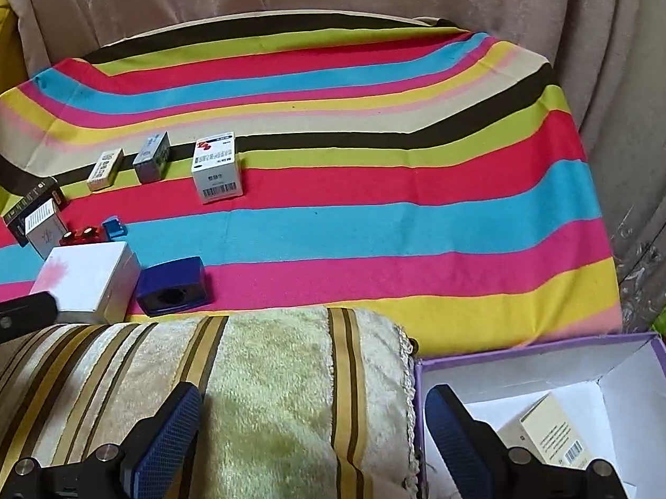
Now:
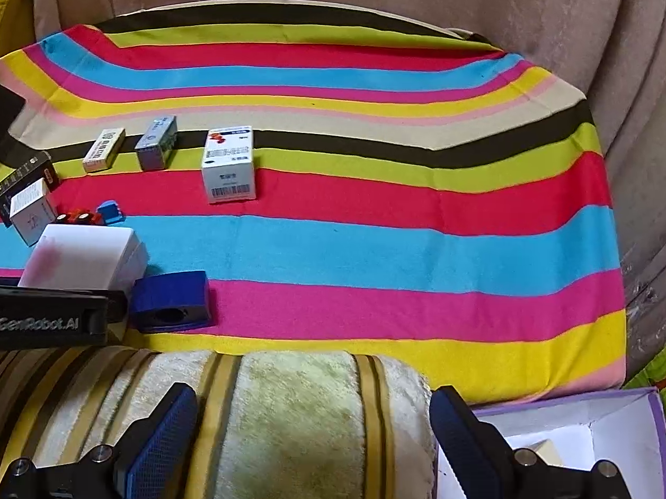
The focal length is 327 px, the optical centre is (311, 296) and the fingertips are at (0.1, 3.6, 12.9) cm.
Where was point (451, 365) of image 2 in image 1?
[432, 318]
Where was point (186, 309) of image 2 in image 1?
[185, 288]
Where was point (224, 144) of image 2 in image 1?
[210, 150]
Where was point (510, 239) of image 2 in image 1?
[485, 203]
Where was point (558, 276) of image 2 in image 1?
[536, 231]
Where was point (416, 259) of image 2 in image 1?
[393, 230]
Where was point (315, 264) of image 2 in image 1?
[299, 243]
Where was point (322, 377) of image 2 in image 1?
[296, 322]
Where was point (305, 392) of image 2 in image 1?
[280, 333]
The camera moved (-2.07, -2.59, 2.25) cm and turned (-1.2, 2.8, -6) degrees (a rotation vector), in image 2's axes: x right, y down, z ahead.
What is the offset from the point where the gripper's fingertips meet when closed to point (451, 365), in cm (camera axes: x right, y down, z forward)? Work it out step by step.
In image 1: (432, 318)
Lens distortion: too large to triangulate
Depth by eye: about 19.2 cm
Right of the camera: about 8.9 cm
Down from the camera: about 4.5 cm
From the fingertips = (right, down, depth) - fingertips = (8.9, 4.5, 19.2) - (0.1, 3.6, 12.9) = (8.8, 0.9, 6.3) cm
Between the fingers? no
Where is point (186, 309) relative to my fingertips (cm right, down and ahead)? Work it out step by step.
In image 1: (185, 288)
Lens distortion: small
Corrected for the turn = (185, 288) rotated by (1.2, -2.8, 6) degrees = (168, 267)
Disparity in y = 267 - 309 = -42 px
Pixels from centre = 267 - 296 = -29 px
Depth = (focal length * move down - pixels from centre * move ahead) / disparity = (327 * (-2.59) - (-29) * 2.25) / (-42) = (-846.93 - (-65.25)) / (-42) = -781.68 / (-42) = 18.6 cm
Right of the camera: about -7.5 cm
Down from the camera: about 0.8 cm
From the fingertips = (right, down, depth) - fingertips = (-7.5, 0.8, 18.6) - (0.1, 3.6, 12.9) = (-7.6, -2.8, 5.7) cm
Between the fingers? no
